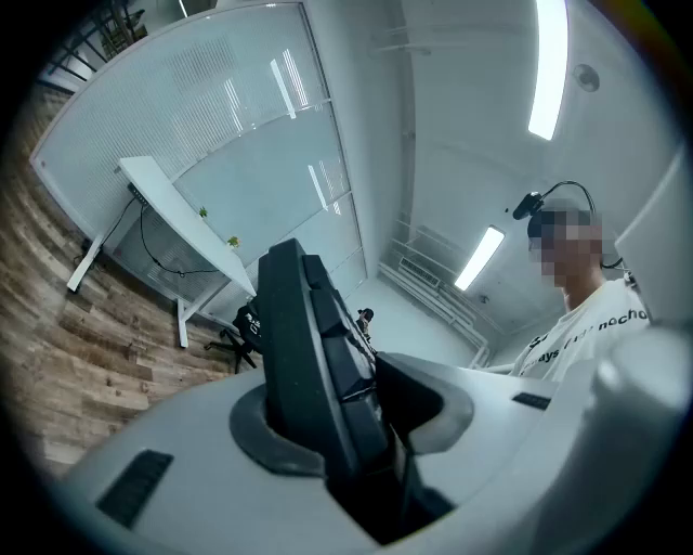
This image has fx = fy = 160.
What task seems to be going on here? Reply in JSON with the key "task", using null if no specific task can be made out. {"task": null}
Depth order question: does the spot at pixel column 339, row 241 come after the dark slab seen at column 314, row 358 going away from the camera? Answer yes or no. yes
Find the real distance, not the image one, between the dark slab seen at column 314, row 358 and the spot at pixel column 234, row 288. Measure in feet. The distance from the dark slab seen at column 314, row 358 to the spot at pixel column 234, row 288 is 6.4 feet.
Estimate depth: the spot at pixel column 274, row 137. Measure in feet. From the viewpoint of this photo, the spot at pixel column 274, row 137 is 3.5 feet away.
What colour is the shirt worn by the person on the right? White
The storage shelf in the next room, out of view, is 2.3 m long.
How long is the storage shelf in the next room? 2.3 m
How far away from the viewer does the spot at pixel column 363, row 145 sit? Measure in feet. Looking through the camera, the spot at pixel column 363, row 145 is about 5.3 feet away.
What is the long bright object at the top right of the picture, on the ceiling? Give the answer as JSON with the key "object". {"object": "ceiling light"}
